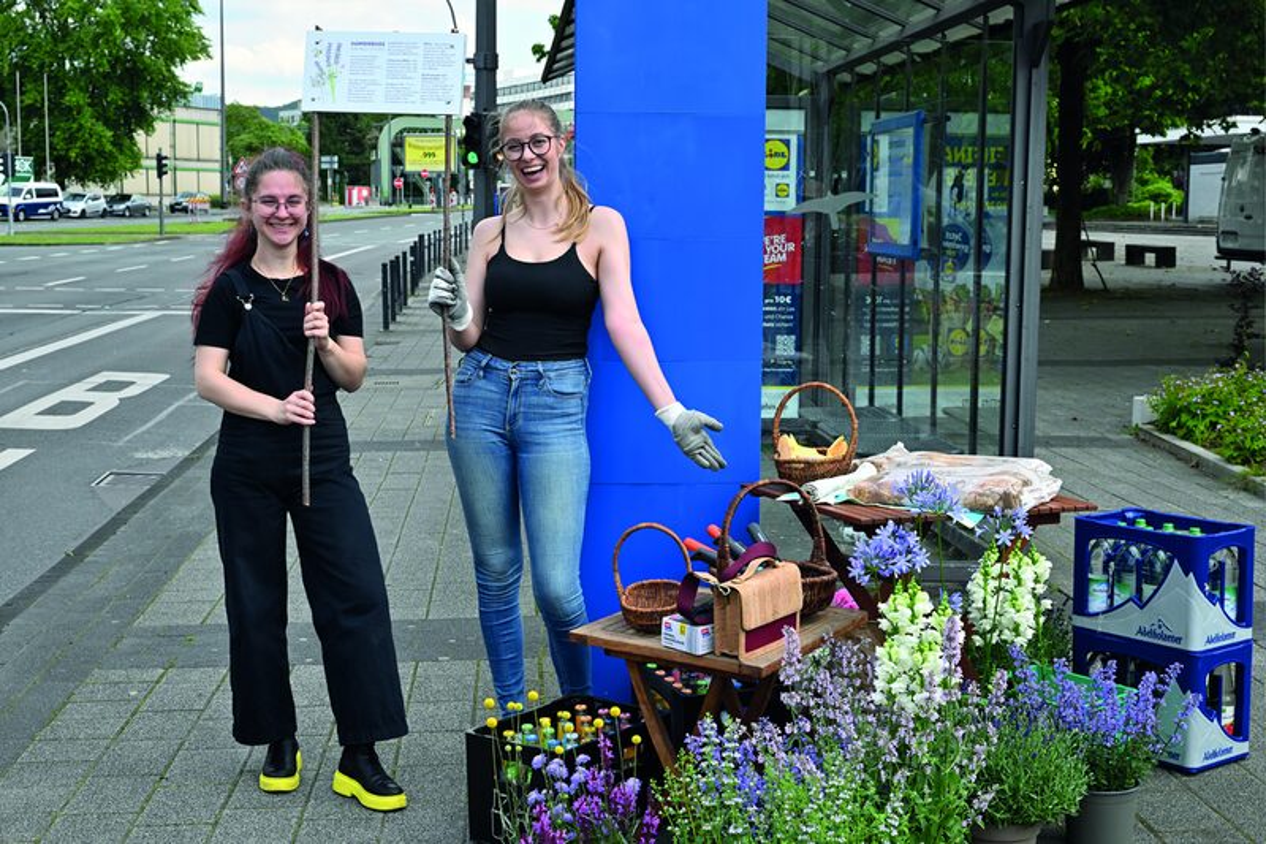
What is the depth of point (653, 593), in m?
4.441
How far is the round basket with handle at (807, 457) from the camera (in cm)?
514.1
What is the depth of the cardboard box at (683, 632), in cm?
408.6
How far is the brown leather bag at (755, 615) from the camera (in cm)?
402.3
